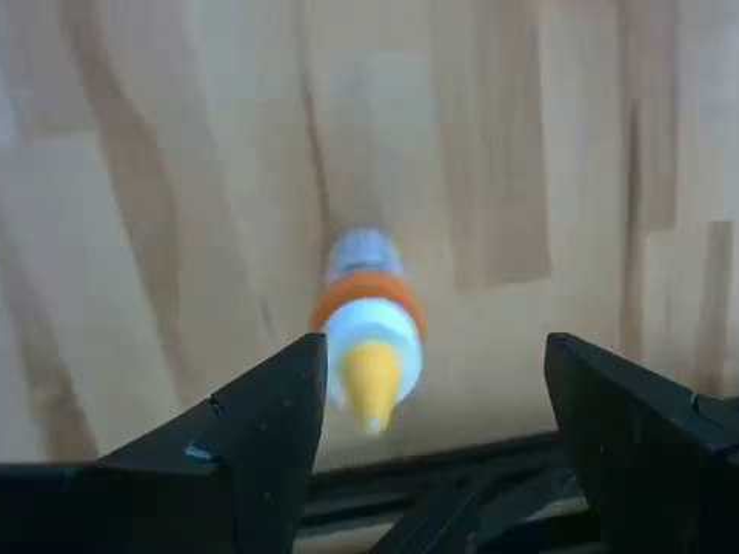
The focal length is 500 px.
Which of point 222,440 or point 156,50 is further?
point 156,50

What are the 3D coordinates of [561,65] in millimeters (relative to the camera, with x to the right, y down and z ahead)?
(75, -83, 191)

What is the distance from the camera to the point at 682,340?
0.229 meters

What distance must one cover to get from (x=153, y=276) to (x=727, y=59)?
0.247 meters

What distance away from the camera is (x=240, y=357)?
22.0 cm

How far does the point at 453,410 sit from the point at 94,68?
0.200 m

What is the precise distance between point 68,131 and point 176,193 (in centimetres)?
4.2

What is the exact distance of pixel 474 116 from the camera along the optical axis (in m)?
0.192

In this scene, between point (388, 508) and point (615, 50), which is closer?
point (615, 50)

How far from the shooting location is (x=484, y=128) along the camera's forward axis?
19.3cm

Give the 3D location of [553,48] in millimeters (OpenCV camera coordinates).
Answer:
(71, -88, 188)

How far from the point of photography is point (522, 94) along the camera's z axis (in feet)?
0.625

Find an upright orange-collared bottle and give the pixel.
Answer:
[365, 333]

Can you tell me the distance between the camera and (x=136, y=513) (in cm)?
4.3

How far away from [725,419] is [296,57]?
0.172 meters

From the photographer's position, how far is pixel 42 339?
214 mm

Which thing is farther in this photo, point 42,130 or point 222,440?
point 42,130

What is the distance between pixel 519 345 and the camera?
224 mm
